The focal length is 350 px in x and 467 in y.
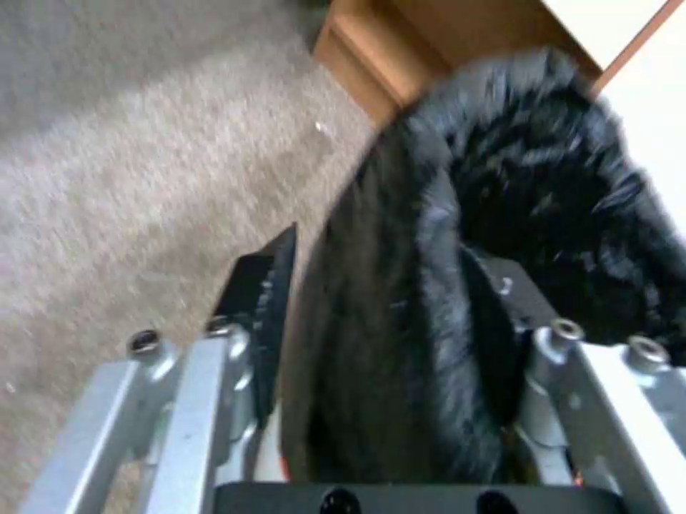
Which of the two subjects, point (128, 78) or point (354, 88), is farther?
point (354, 88)

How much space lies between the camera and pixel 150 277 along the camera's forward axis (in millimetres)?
325

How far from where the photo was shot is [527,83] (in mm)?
155

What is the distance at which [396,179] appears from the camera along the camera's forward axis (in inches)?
4.52

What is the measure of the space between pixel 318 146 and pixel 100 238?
1.038 feet

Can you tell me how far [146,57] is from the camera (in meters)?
0.441

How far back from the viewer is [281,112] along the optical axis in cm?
53.5

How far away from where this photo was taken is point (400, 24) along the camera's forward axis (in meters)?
0.787

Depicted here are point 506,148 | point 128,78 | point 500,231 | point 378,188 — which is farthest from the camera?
point 128,78

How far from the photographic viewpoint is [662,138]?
777 millimetres

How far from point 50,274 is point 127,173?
0.108 metres

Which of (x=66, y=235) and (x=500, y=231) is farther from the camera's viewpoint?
(x=66, y=235)

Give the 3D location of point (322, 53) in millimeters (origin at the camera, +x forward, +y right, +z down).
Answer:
(653, -36, -285)

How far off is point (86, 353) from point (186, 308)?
82 mm

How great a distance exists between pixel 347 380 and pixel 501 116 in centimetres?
11.0

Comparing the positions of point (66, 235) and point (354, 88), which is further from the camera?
point (354, 88)

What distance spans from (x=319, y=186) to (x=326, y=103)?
0.533 ft

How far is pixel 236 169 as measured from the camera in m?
0.438

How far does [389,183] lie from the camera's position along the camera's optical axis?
0.382ft

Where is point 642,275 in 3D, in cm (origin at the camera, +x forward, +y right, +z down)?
(19.0, 16.6, 0.8)

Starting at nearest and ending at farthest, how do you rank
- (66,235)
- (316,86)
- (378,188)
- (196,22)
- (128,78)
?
(378,188) → (66,235) → (128,78) → (196,22) → (316,86)

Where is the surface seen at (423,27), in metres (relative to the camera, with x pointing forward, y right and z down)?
(0.841, 0.199, -0.416)

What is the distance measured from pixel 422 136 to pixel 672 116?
0.965m
